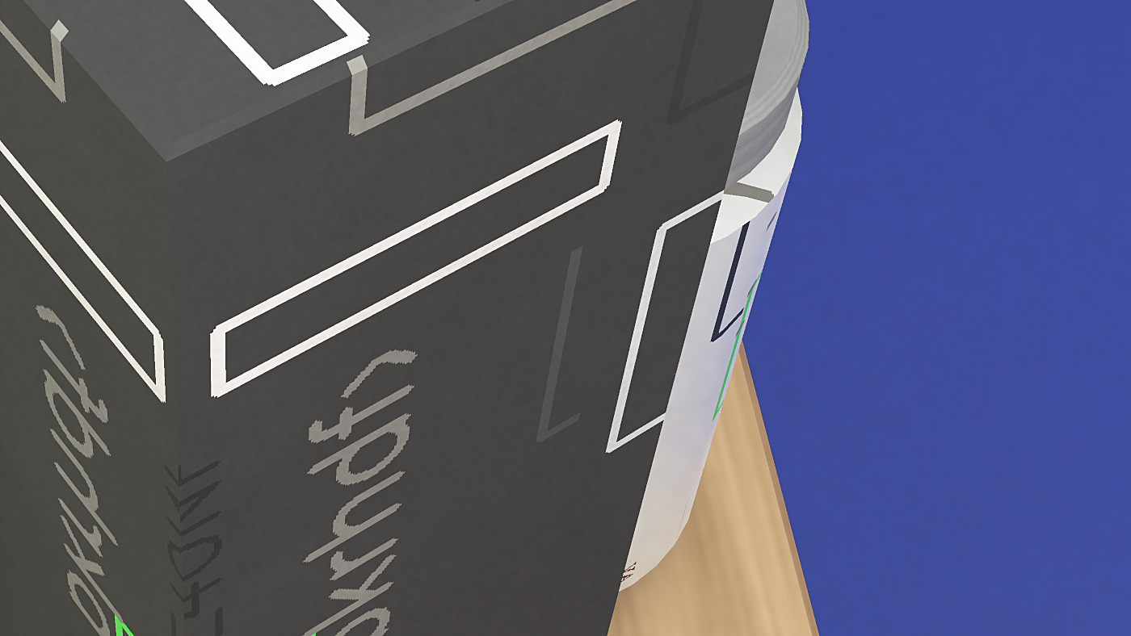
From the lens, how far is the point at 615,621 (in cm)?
37.4

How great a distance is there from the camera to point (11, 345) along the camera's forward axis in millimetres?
219

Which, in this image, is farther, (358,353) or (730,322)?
(730,322)

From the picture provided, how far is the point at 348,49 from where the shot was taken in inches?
6.69

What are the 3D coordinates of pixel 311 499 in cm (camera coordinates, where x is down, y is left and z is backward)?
(1.8, 2.5, -21.4)

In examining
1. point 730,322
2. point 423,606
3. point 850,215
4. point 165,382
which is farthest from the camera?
point 850,215

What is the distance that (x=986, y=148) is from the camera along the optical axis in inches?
53.32

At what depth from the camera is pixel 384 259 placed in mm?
192

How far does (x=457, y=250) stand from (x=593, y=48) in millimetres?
23

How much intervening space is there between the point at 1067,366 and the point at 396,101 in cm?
111.8

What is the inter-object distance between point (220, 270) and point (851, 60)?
1244 millimetres

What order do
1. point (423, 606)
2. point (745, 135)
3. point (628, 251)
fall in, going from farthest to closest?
1. point (745, 135)
2. point (423, 606)
3. point (628, 251)

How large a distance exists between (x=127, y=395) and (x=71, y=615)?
0.213 feet

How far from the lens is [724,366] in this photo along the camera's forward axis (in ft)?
1.104

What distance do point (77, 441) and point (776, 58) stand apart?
0.122 metres

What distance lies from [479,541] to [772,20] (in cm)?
9.3

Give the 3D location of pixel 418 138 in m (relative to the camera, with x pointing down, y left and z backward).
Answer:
(-0.015, 0.012, -0.182)

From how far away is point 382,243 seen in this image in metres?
0.190

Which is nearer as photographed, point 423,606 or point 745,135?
point 423,606

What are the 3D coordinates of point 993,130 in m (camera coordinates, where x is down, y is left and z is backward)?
(-0.120, -0.273, -1.365)

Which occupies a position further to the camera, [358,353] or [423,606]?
[423,606]

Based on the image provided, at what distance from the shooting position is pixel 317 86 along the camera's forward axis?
168 mm

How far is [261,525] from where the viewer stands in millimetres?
211
